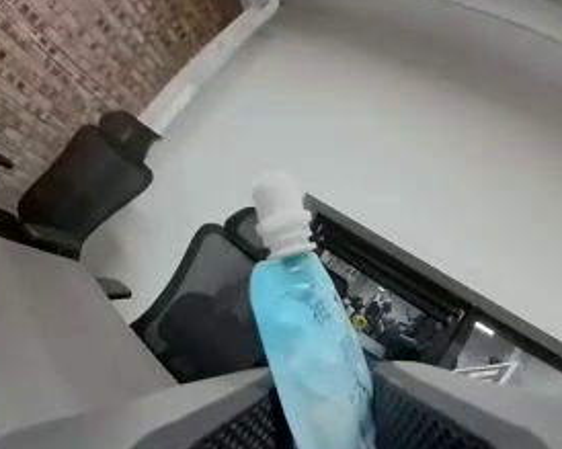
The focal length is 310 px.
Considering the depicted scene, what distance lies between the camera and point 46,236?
2.904ft

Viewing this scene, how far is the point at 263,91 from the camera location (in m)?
1.78

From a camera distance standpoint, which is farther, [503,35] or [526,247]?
[503,35]

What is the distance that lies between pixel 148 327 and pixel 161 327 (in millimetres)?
48

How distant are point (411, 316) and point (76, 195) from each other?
1.64 m

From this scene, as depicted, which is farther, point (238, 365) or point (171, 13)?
point (171, 13)

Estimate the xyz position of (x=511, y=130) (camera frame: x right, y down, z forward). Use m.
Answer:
(1.123, -0.466, 1.227)

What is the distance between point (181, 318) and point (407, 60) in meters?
1.73

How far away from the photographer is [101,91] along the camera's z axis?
1.68 metres

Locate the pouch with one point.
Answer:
[325,394]

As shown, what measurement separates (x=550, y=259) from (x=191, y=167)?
6.103ft

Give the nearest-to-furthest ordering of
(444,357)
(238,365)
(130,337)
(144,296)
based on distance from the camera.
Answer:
(130,337), (238,365), (444,357), (144,296)

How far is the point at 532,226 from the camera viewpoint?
42.42 inches

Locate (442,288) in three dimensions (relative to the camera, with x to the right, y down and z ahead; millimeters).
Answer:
(750, 308, 1317)

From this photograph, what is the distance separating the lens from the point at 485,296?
3.511ft

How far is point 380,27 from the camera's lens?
1.68 metres

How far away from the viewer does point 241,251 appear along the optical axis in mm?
1186

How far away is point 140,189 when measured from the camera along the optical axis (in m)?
1.28
